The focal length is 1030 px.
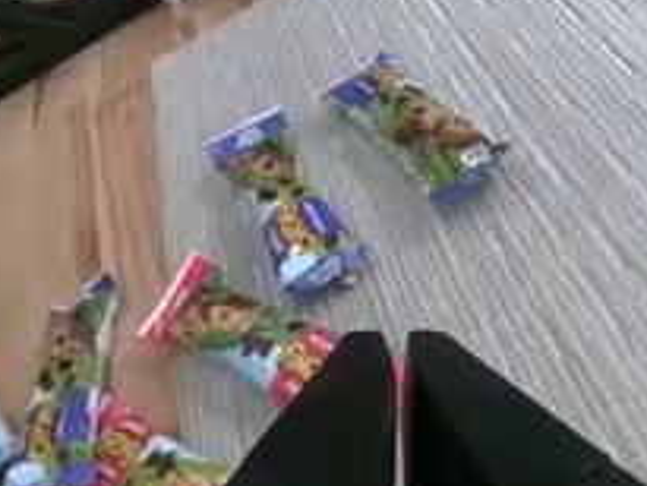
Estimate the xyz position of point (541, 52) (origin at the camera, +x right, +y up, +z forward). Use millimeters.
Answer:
(99, 87, 464)

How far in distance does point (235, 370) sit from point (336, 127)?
16.0 cm

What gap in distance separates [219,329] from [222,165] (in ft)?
0.401

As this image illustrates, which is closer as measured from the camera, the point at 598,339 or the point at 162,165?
the point at 598,339

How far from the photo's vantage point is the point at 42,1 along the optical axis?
0.754 metres

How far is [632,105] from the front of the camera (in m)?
0.409

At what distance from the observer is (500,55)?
0.479 m

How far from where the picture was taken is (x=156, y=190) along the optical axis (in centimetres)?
54.3

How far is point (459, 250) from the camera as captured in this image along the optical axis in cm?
39.7

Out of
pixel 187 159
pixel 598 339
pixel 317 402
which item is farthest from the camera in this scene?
pixel 187 159

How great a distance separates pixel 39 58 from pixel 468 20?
1.242 feet

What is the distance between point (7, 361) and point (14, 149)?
0.229m

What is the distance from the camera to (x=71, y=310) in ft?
1.565

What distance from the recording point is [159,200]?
1.754 ft

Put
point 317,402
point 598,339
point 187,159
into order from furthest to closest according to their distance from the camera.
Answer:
point 187,159, point 598,339, point 317,402

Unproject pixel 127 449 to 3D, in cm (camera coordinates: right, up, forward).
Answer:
(-7.3, -7.6, 38.1)

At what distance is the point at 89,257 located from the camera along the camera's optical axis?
0.529m

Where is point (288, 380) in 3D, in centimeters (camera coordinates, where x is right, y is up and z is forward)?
(-1.3, -4.8, 36.4)

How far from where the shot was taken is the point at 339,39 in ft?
1.868

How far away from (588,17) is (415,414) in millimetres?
409

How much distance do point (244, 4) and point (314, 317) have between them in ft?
1.072

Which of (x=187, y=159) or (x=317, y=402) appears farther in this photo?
(x=187, y=159)
